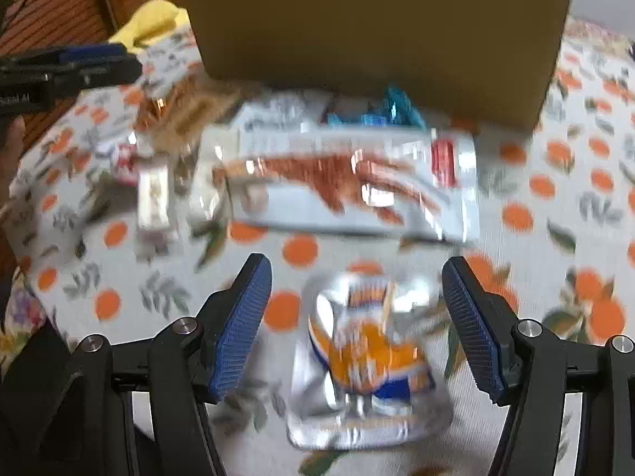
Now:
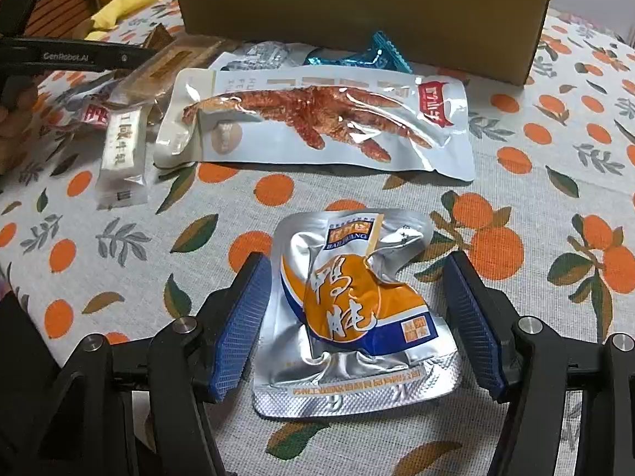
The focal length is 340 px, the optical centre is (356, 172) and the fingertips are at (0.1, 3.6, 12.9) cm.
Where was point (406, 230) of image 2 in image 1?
[415, 295]
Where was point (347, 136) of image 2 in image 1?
[364, 200]
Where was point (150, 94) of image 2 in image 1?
[176, 149]
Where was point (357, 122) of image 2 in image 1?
[373, 187]
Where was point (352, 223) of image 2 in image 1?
[369, 289]
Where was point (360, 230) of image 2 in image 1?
[376, 297]
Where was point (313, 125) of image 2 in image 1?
[333, 189]
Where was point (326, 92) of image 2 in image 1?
[345, 159]
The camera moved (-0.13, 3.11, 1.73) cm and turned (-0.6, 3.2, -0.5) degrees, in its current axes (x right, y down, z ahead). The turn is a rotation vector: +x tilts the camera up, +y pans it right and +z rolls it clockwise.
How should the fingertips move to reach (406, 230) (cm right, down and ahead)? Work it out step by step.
In image 1: (415, 295)
Lens distortion: too large to triangulate
Estimated depth ≈ 12.5 cm
Right of the camera = (x - centre x) × depth / focal length = (406 - 356) × 12.5 / 340 = 1.8 cm
Down from the camera = (y - centre y) × depth / focal length = (230 - 172) × 12.5 / 340 = 2.1 cm
Offset = (right, down, depth) - fingertips = (1.8, 2.1, 12.5) - (0.1, 3.6, 12.9) = (1.7, -1.5, -0.4) cm
Between the fingers? maybe
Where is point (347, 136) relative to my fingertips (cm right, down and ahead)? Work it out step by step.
In image 1: (364, 200)
Lens distortion: small
With the camera's turn undone = (364, 200) rotated by (0.6, -3.2, 0.5) degrees = (345, 196)
Parallax in y = 196 - 136 = 60 px
Pixels from centre = 196 - 172 = 24 px
Depth = (focal length × move down - pixels from centre × move ahead) / parallax = (340 × 3.11 - 24 × 1.73) / 60 = (1057.4 - 41.52) / 60 = 1015.88 / 60 = 16.9 cm
Right of the camera = (x - centre x) × depth / focal length = (347 - 356) × 16.9 / 340 = -0.4 cm
Down from the camera = (y - centre y) × depth / focal length = (136 - 172) × 16.9 / 340 = -1.8 cm
Offset = (right, down, depth) - fingertips = (-0.4, -1.8, 16.9) - (0.1, 3.6, 12.9) = (-0.5, -5.4, 4.0) cm
Between the fingers? no
